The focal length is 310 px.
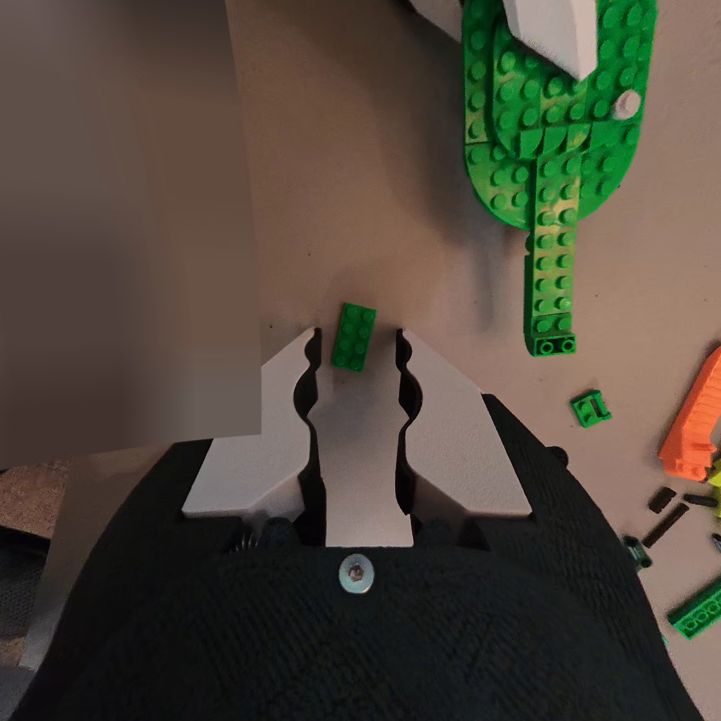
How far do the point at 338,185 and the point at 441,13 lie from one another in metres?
0.067

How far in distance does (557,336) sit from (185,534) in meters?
0.134

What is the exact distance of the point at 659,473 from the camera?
0.563 feet

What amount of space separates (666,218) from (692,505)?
0.156 meters

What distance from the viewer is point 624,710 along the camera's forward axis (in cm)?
3.8

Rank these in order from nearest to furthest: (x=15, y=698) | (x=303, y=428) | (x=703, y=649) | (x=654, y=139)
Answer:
(x=303, y=428), (x=654, y=139), (x=15, y=698), (x=703, y=649)

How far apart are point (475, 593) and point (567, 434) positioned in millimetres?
151

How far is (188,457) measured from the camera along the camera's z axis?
7.4cm

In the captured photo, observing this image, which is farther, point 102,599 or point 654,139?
point 654,139

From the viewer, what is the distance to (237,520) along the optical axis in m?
0.062

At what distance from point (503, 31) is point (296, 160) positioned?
0.086 m

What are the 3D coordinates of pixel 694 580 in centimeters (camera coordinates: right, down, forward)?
(19.6, 12.9, 18.5)

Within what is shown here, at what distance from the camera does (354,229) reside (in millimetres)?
146

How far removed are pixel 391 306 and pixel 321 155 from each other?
0.245 ft

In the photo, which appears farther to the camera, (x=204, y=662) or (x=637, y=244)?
(x=637, y=244)

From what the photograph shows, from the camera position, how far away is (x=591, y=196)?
0.115 metres

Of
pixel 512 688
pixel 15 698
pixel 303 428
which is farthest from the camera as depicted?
pixel 15 698

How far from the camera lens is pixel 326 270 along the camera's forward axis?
0.150 metres

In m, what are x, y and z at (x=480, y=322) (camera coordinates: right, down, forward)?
(0.060, -0.019, 0.155)

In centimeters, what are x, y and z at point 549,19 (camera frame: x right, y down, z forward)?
(5.4, -9.8, 8.8)

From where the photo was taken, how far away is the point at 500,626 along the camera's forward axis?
0.045 m

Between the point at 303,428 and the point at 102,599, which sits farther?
the point at 303,428

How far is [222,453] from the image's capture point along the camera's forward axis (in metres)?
0.075
